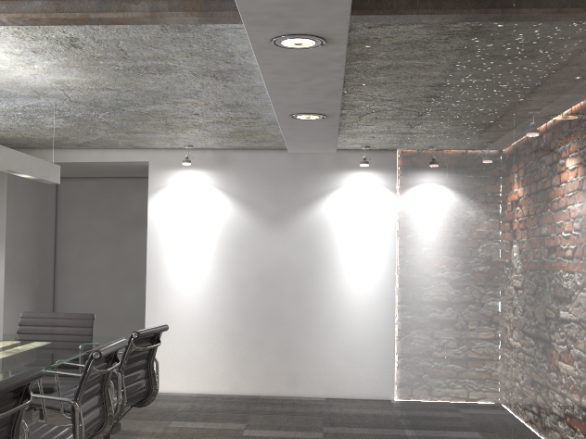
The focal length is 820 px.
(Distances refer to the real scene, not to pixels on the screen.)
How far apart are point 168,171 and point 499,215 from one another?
185 inches

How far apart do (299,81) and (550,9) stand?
1.63m

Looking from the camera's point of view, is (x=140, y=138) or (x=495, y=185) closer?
(x=495, y=185)

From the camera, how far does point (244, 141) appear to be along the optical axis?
6728 millimetres

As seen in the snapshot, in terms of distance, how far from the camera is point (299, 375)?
7103 millimetres

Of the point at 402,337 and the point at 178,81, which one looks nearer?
the point at 178,81

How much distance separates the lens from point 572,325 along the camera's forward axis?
2.04 metres

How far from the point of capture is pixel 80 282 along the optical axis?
8592mm

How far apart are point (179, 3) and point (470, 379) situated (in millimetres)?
1898

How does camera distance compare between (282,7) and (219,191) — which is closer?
(282,7)

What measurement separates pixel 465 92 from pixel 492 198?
786 millimetres

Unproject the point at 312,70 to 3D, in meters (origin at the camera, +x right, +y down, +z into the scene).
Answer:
(0.09, -0.64, 3.57)

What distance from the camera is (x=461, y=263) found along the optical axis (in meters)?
3.70

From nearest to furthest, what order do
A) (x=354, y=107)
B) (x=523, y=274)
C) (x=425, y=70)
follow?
(x=523, y=274) → (x=425, y=70) → (x=354, y=107)

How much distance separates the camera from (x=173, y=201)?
7.22 metres

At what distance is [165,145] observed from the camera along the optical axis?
707 cm

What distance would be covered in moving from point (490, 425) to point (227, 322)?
4349 mm

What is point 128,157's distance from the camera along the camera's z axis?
23.8 feet

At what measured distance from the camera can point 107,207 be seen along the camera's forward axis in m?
8.62

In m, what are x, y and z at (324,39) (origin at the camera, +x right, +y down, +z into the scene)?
(0.12, -0.67, 3.05)

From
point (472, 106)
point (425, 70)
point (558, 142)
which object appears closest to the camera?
point (558, 142)

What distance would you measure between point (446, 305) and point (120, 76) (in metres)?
2.07

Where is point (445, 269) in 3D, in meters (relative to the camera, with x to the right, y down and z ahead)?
(0.77, 0.25, 4.18)
